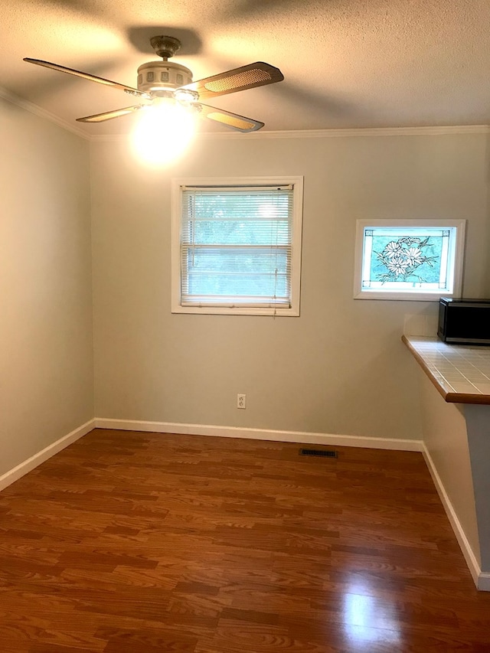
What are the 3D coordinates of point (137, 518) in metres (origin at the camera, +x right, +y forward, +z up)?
(-0.60, 2.58, -1.08)

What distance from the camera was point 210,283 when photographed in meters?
3.69

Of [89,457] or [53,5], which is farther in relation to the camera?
[89,457]

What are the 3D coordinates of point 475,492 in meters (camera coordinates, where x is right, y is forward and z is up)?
(1.02, 2.04, -0.74)

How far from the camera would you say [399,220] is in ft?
11.0

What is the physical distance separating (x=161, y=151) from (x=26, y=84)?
1.16 m

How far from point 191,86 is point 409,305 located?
2268 millimetres

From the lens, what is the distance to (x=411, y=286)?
3.49 metres

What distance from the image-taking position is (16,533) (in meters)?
2.41

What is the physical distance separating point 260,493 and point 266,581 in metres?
0.80

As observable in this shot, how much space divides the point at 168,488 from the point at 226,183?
7.37 feet

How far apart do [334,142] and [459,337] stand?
1.66 metres

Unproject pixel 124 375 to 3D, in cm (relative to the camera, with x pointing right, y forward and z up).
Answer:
(-101, 387, -41)

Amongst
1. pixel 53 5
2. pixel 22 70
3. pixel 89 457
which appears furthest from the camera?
pixel 89 457

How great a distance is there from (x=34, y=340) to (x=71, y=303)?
516 mm

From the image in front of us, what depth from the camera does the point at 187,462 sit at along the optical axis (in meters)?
3.30

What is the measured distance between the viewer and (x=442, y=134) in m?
3.25

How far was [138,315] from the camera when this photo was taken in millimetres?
3787

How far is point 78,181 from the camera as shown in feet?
11.6

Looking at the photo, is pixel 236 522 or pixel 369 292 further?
pixel 369 292

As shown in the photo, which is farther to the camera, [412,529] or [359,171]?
[359,171]

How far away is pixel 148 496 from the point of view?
282 cm

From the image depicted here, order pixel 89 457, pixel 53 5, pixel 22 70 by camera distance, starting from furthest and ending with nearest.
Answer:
pixel 89 457, pixel 22 70, pixel 53 5
